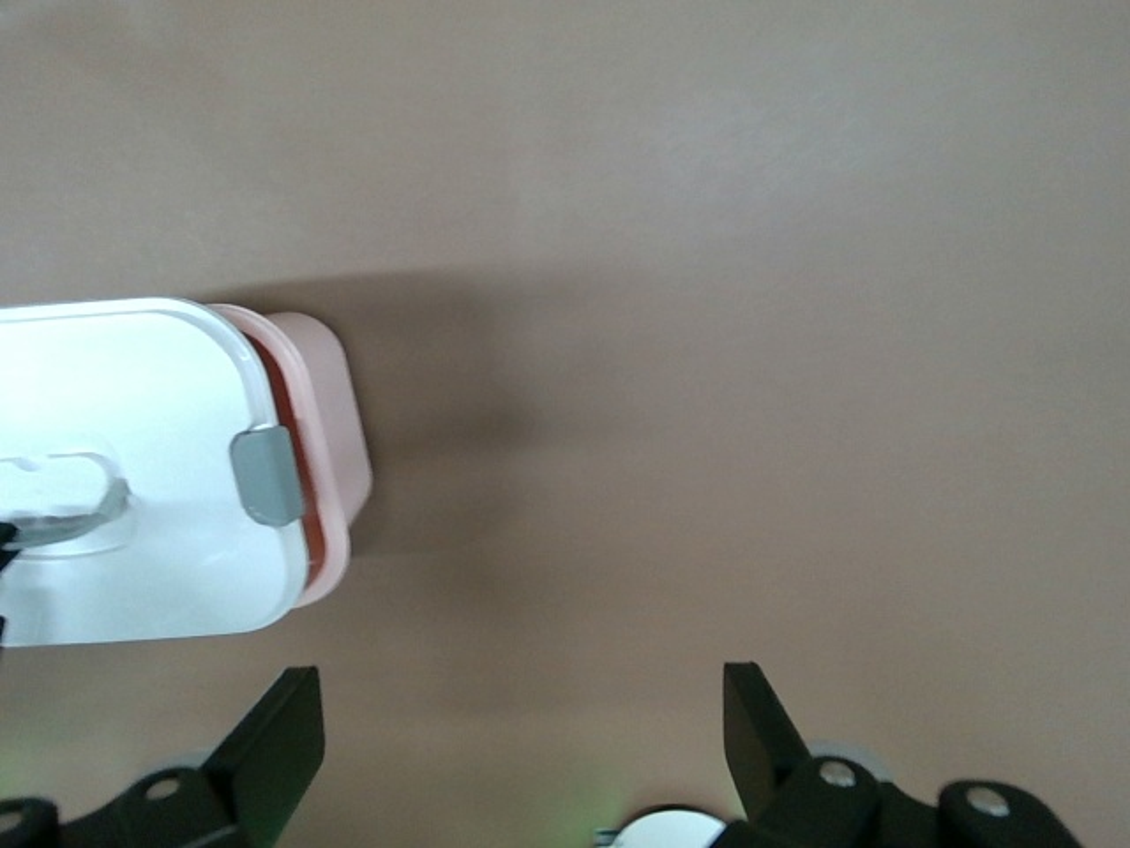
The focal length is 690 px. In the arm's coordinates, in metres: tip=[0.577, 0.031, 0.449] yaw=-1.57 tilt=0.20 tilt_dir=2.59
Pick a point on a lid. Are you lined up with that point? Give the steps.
Lid: pixel (150, 495)
Spot straight below the gripper: (607, 348)
Offset right in the picture ≈ -0.289 m
Offset up in the picture ≈ -0.063 m
Picture right, in the arm's axes = (cos(yaw), sin(yaw)) = (cos(-1.57), sin(-1.57)) = (0.001, -1.000)
Picture up, in the arm's axes = (-sin(yaw), cos(yaw)) = (1.000, 0.001)
Move = offset right × picture right + offset up × picture up = -0.289 × (0.001, -1.000) + (-0.063) × (1.000, 0.001) = (-0.063, 0.289) m
Goal = tip + move = (0.577, 0.031) + (-0.063, 0.289) = (0.514, 0.320) m
Length of the move = √((-0.063)² + 0.289²) = 0.296 m
Lined up (within 0.02 m)? 0.296 ≥ 0.02, so no
